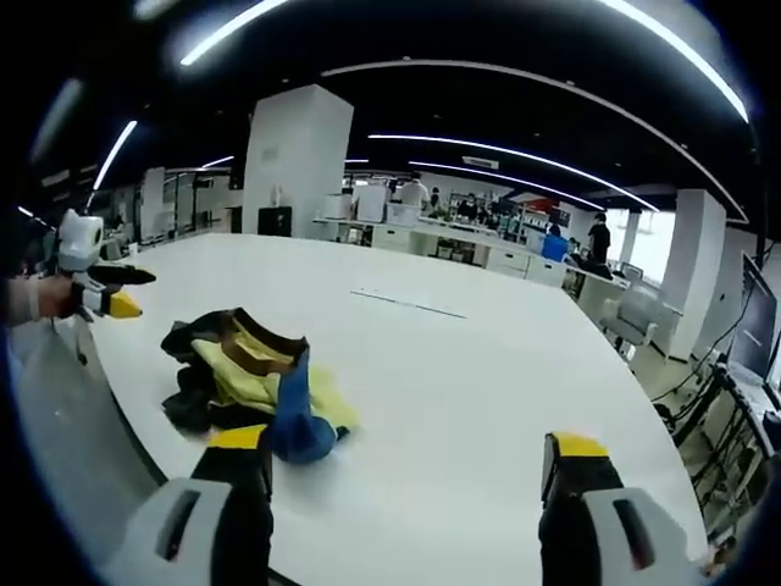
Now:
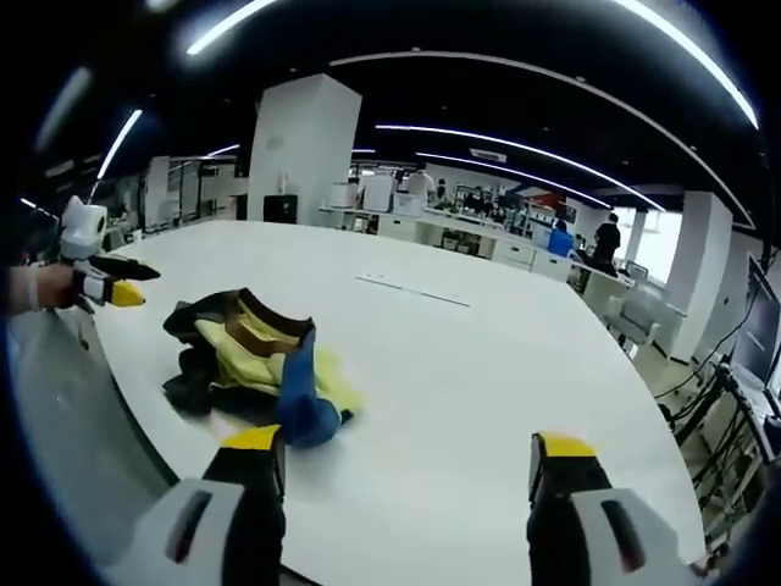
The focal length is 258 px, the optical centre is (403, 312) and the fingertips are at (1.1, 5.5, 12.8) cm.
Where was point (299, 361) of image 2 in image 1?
[294, 381]
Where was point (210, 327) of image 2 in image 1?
[207, 347]
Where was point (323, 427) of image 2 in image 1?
[319, 446]
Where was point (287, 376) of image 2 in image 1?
[283, 395]
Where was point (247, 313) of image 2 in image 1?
[242, 331]
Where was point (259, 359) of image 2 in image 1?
[255, 378]
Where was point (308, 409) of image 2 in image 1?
[303, 428]
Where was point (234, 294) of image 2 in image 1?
[229, 314]
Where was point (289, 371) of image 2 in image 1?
[285, 391]
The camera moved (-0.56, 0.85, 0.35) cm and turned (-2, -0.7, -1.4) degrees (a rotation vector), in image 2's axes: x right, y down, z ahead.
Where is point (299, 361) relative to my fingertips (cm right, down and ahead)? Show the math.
Same point in image 1: (294, 381)
Lens distortion: small
Without the rotation = (294, 381) rotated by (2, 0.7, 1.4) degrees = (297, 369)
Shift in y = 369 - 361 = 8 px, too small to triangulate
Depth by eye ~ 20.6 cm
Right of the camera ~ -9.0 cm
Down from the camera ~ 4.2 cm
From the fingertips = (right, down, depth) - fingertips = (-9.0, 4.2, 20.6) - (1.1, 5.5, 12.8) = (-10.1, -1.3, 7.8) cm
Between the fingers? no
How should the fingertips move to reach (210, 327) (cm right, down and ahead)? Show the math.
Same point in image 1: (207, 347)
Lens distortion: too large to triangulate
Depth by eye ~ 22.9 cm
Right of the camera ~ -21.6 cm
Down from the camera ~ 1.7 cm
From the fingertips = (right, down, depth) - fingertips = (-21.6, 1.7, 22.9) - (1.1, 5.5, 12.8) = (-22.7, -3.8, 10.1) cm
Between the fingers? no
